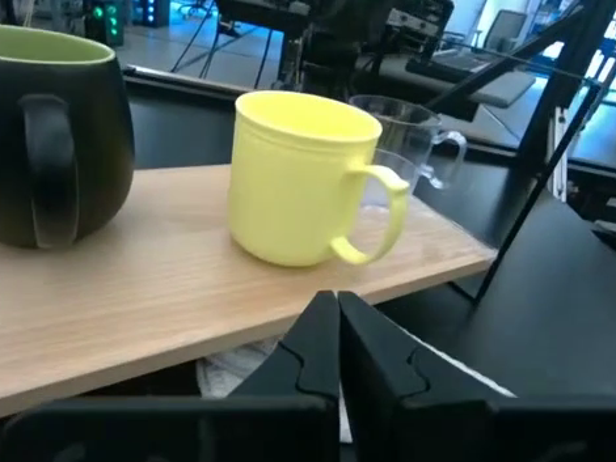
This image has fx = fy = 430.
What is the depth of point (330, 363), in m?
0.069
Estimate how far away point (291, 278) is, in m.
0.268
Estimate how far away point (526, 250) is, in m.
0.445
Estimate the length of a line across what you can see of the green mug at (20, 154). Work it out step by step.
Physical span ≈ 12.8 cm
Opposite edges: (20, 28), (20, 246)
Span in the image = 246 − 28 = 218 px
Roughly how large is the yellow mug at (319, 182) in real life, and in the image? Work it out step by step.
Physical span ≈ 11.6 cm
Opposite edges: (313, 264), (326, 97)
Span in the image = √((326 − 313)² + (264 − 97)²) = 168 px
